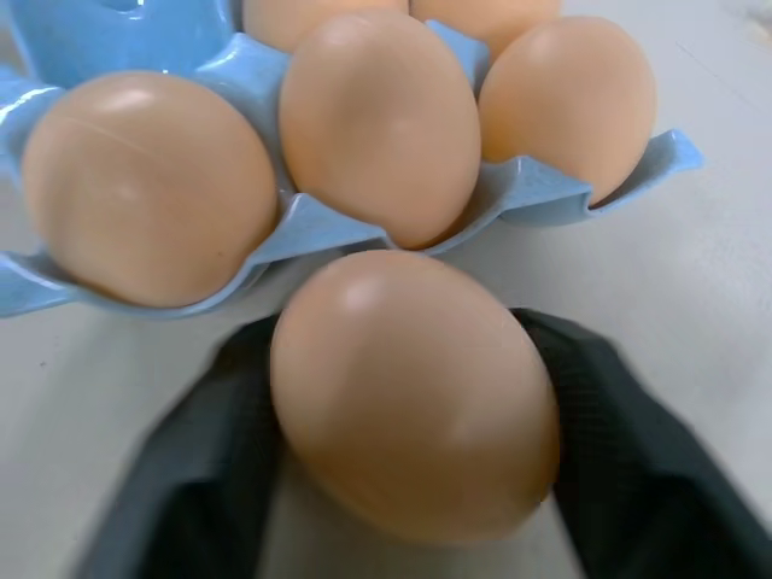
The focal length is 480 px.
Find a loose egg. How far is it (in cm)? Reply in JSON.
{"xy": [410, 385], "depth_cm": 6.4}
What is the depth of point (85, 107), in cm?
7.0
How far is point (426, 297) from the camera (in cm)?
7.0
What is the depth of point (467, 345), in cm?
6.7
